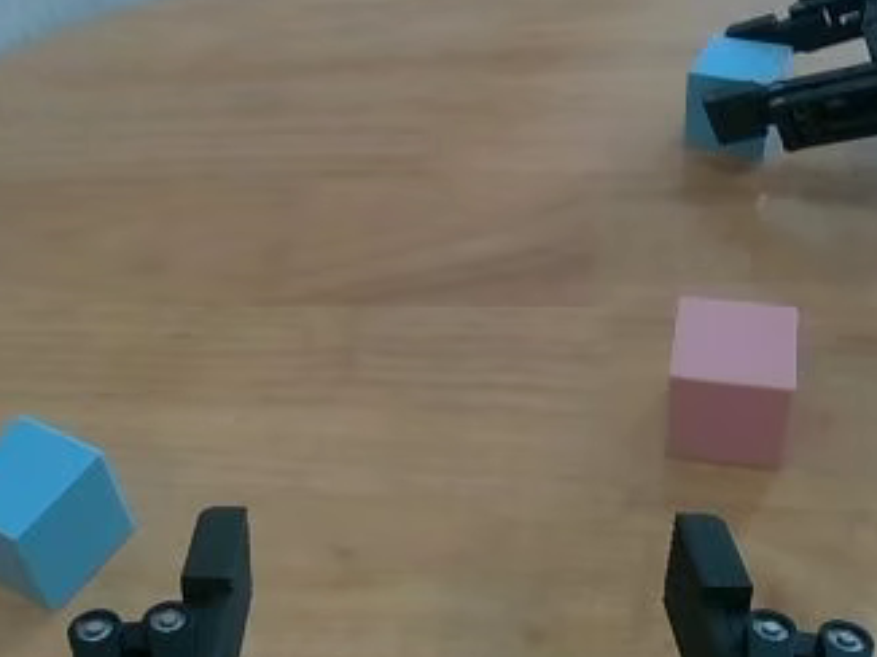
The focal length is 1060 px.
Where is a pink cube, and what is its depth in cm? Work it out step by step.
Pixel: (733, 364)
Opposite edges: (725, 461), (739, 302)
Apparent size = sqrt((739 - 725)^2 + (461 - 302)^2) = 160 px
Actual size: about 4.1 cm
Distance = focal length * actual size / apparent size = 1060 * 4.1 / 160 = 27.2 cm
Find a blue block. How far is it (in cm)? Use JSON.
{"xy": [39, 512], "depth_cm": 24.8}
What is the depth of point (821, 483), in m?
0.265
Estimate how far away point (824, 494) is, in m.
0.263
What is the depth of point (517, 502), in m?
0.271
